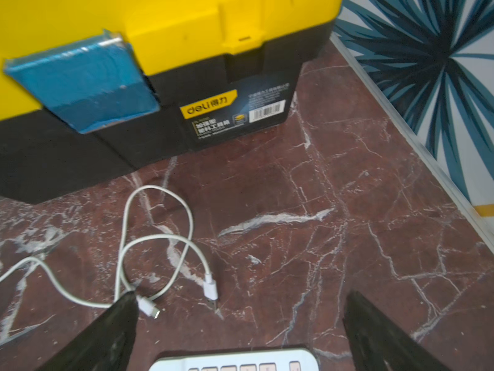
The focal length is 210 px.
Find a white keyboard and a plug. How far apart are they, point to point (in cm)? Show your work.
White keyboard: pixel (280, 360), depth ~ 18.3 cm
Plug: pixel (147, 305), depth ~ 19.7 cm
Gap in the image plane ~ 12.9 cm
Depth gap = 19.7 - 18.3 = 1.4 cm
Distance = sqrt(gap in the image plane**2 + depth gap**2) = sqrt(12.9**2 + 1.4**2) = 13.0 cm
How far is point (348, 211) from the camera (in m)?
0.230
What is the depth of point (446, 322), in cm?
18.9
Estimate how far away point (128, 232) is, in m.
0.237
